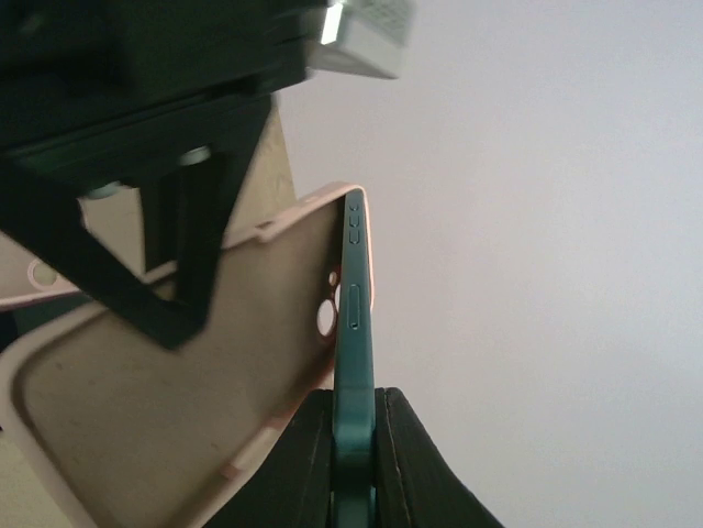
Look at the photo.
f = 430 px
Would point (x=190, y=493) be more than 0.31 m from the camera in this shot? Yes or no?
No
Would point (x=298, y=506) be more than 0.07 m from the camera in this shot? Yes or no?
No
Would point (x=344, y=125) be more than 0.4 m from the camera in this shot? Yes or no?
Yes
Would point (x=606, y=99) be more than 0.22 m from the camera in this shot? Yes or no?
Yes
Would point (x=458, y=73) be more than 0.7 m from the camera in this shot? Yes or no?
No
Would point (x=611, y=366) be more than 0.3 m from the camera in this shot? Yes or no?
Yes
